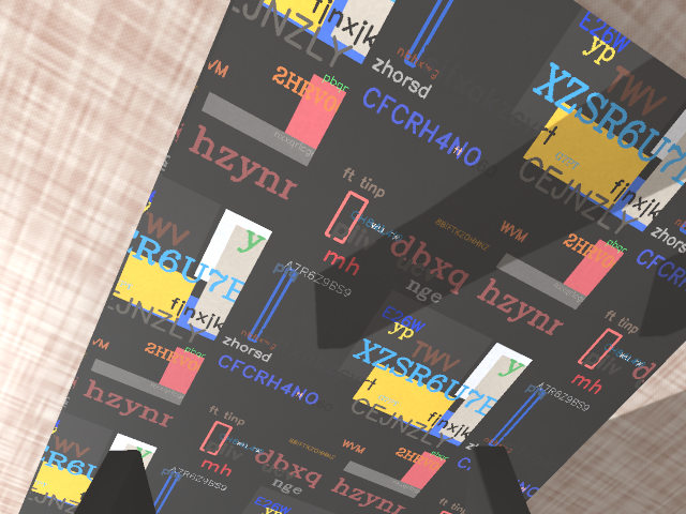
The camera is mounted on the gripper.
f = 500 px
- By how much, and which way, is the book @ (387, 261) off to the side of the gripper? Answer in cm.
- right 1.8 centimeters
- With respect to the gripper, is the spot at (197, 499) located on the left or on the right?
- left
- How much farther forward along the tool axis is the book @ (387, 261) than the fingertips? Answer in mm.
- 29 millimeters
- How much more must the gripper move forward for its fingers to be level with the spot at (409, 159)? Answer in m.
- 0.029 meters
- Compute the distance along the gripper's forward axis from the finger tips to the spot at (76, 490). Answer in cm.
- 2.7 centimeters
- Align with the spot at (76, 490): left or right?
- left
